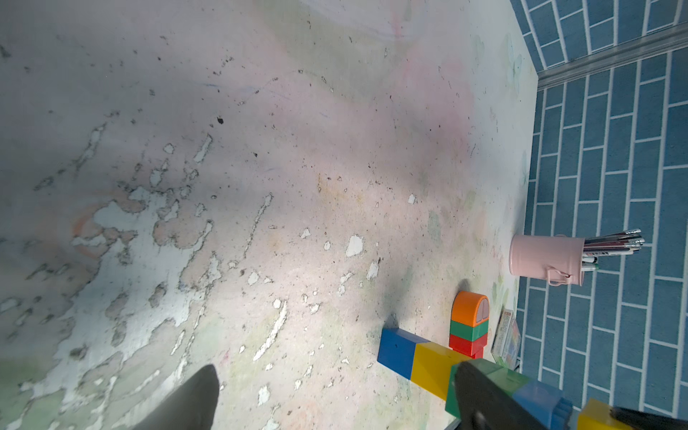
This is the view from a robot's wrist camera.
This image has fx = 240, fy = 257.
Question: Relative to my fingertips, how far to the side is the blue studded lego brick at (x=397, y=341)?
Answer: 0.060 metres right.

Question: Tell me the distance from the viewpoint to the blue studded lego brick at (x=397, y=341).
Answer: It's 0.236 metres away.

Question: How far off is the studded yellow brick at (x=435, y=359) from whoever took this picture?
Answer: I'd estimate 0.208 metres.

Question: Left of the end effector or right of it, where's the studded yellow brick at (x=435, y=359)?
Answer: right

